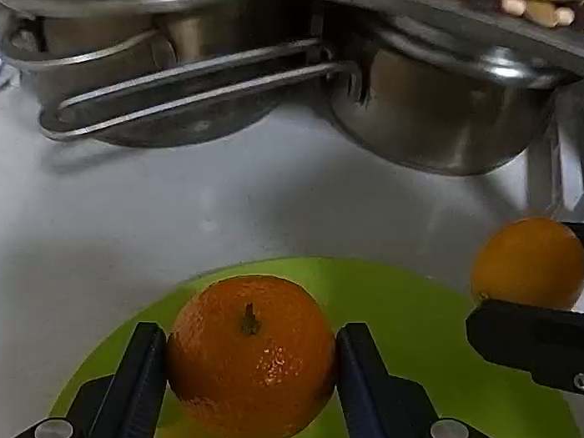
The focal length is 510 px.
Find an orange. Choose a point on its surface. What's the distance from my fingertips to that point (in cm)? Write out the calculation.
Where the fingertips would meet: at (249, 338), depth ≈ 13.1 cm
Orange: at (249, 344), depth ≈ 10.2 cm
Ahead = object depth − fingertip depth = 10.2 − 13.1 = -2.9 cm
Right of the fingertips ≈ 0.0 cm
Down from the fingertips ≈ -0.6 cm
Distance = √(ahead² + right² + down²) = √((-2.9)² + 0.0² + (-0.6)²) = 3.0 cm
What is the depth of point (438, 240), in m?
0.258
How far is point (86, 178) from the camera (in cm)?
28.6
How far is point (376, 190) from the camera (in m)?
0.282
